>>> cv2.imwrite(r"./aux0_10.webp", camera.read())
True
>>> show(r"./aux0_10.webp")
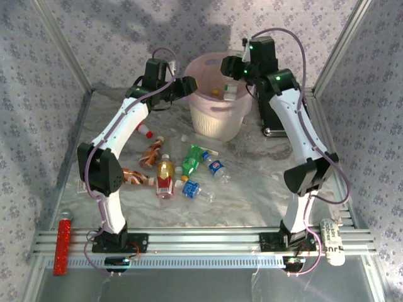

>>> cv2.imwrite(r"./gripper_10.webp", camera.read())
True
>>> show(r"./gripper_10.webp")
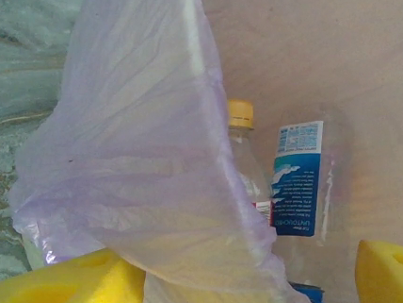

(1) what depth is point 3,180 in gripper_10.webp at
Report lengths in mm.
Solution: That's 320 mm.
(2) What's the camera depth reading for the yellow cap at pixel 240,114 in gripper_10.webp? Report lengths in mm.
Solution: It's about 241 mm away.
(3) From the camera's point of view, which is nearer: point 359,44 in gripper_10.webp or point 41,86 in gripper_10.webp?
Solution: It looks like point 359,44 in gripper_10.webp is nearer.
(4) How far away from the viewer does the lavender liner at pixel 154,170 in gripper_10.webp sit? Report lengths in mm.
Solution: Depth: 78 mm.
